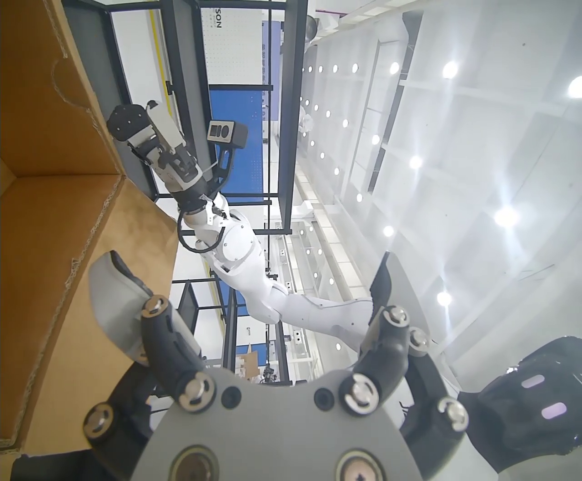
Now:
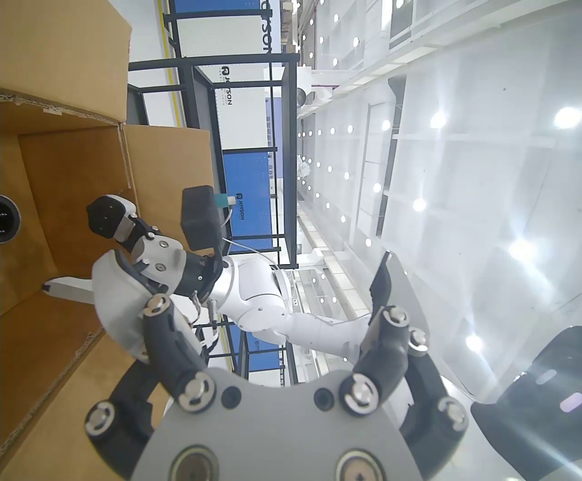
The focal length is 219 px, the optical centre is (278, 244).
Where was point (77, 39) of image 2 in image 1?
out of view
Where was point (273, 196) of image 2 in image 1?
[266, 141]
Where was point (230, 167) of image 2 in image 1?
[217, 105]
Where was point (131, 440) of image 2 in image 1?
on the gripper
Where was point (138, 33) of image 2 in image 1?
out of view
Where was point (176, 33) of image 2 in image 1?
out of view
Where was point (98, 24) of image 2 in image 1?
out of view
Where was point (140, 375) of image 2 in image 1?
on the gripper
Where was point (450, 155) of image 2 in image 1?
[456, 110]
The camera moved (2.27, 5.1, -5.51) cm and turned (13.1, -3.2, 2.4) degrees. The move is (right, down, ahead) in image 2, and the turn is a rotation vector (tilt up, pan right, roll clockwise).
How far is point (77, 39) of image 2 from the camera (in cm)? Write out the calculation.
Same point in image 1: out of view, so can't triangulate
Estimated depth ~ 17.2 cm
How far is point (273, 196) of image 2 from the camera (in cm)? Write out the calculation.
Same point in image 1: (266, 141)
Lens distortion: small
Corrected for the turn = (266, 141) rotated by (-13.1, 3.2, -2.4) degrees = (276, 198)
Parallax in x = 276 - 273 = 3 px, too small to triangulate
Estimated depth ~ 317.5 cm
